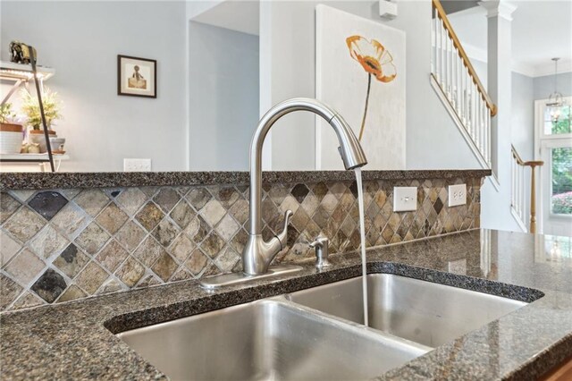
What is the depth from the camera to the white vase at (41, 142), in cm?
235.0
